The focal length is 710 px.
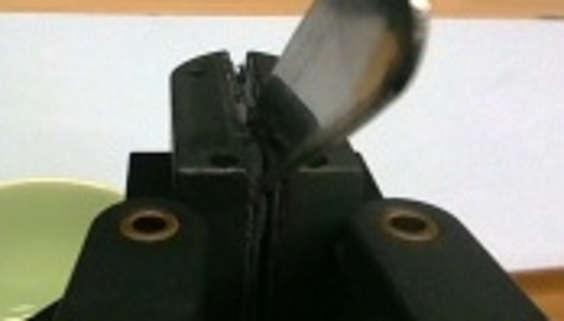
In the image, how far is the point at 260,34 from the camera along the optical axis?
0.47 meters

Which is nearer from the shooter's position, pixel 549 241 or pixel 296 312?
pixel 296 312

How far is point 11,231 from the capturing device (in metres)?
0.25

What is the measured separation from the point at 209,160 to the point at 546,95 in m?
0.45

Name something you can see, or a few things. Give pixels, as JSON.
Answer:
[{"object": "spoon", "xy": [358, 37]}]

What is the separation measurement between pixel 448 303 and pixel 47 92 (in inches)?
13.81

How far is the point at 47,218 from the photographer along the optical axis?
0.830ft

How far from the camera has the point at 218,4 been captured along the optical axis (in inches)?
20.59

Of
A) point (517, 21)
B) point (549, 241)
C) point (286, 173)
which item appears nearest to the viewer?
point (286, 173)

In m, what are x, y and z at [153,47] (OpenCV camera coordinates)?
(-0.082, -0.072, 0.436)

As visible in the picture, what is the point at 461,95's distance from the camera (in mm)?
474

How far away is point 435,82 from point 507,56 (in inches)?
3.09

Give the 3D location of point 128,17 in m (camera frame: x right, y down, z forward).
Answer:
(-0.103, -0.095, 0.453)

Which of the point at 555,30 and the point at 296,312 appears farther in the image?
the point at 555,30

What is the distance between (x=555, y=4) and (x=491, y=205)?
313 mm

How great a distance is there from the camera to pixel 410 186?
398 mm

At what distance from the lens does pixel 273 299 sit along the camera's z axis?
0.284ft

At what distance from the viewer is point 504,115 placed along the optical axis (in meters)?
0.47
